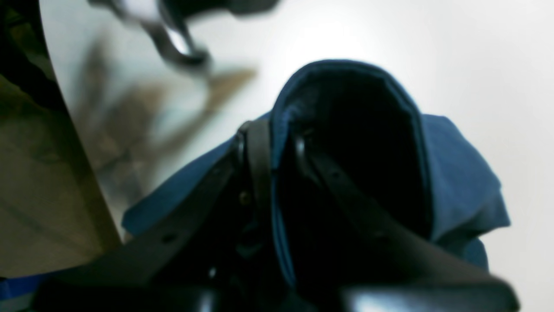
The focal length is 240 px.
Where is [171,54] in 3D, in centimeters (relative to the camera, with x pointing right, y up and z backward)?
(-9.4, 9.1, -21.1)

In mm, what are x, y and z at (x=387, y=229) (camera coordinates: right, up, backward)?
(28, -18, -60)

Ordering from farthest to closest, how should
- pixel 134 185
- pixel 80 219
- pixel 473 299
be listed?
pixel 80 219, pixel 134 185, pixel 473 299

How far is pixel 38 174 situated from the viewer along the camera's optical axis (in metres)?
0.885

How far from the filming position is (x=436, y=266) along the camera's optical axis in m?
0.049

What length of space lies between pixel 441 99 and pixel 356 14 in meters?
0.112

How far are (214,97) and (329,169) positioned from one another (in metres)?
0.155

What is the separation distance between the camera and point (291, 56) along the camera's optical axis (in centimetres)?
21.6

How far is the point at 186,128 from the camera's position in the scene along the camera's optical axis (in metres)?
0.202

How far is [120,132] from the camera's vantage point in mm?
198

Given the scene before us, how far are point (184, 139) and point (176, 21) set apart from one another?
0.111 m

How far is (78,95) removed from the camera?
0.201 m

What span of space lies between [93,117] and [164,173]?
7.9 cm

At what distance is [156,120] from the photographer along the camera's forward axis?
0.661 ft

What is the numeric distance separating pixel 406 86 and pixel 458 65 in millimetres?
59

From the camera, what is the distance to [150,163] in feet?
0.642

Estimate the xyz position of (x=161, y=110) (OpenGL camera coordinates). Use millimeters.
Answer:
(-100, 39, -203)

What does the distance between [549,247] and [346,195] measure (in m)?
0.256

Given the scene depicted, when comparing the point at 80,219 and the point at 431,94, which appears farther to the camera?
the point at 80,219

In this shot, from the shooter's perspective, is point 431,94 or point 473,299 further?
point 431,94

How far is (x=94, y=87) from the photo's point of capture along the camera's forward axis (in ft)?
0.666

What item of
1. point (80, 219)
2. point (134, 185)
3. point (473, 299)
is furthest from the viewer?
point (80, 219)
